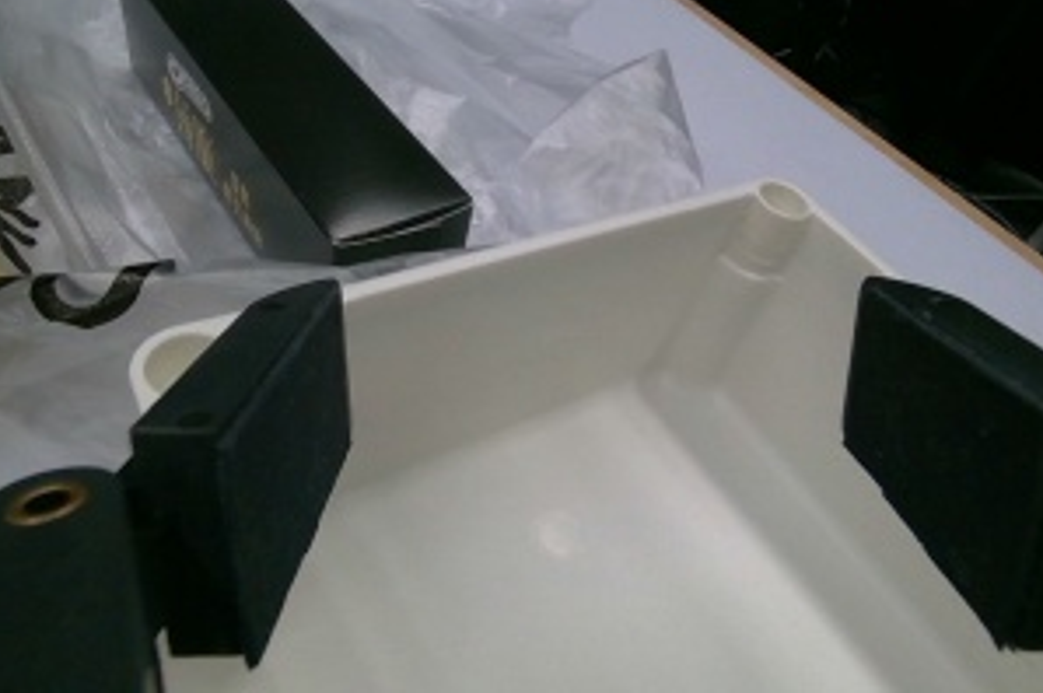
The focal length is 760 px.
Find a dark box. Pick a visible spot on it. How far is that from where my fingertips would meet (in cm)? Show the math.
Where the fingertips would meet: at (590, 331), depth ~ 11.2 cm
Dark box: at (337, 194), depth ~ 22.2 cm
Forward = object depth - fingertip depth = 22.2 - 11.2 = 11.0 cm
Right of the fingertips ~ -6.5 cm
Down from the fingertips ~ -3.2 cm
Total distance = sqrt(forward**2 + right**2 + down**2) = sqrt(11.0**2 + (-6.5)**2 + (-3.2)**2) = 13.2 cm
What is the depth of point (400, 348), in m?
0.184
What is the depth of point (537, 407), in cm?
24.3
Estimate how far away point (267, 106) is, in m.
0.244
